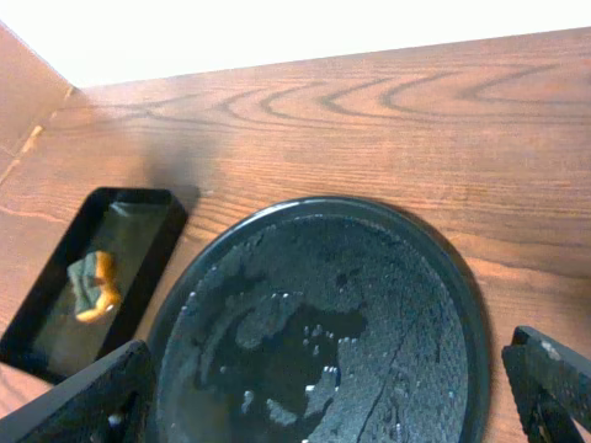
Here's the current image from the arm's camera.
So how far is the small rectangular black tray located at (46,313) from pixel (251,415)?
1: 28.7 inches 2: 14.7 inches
2
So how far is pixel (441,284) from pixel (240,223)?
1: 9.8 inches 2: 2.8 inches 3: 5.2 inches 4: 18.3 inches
1
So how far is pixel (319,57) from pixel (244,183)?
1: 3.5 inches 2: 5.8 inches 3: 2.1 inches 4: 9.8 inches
4
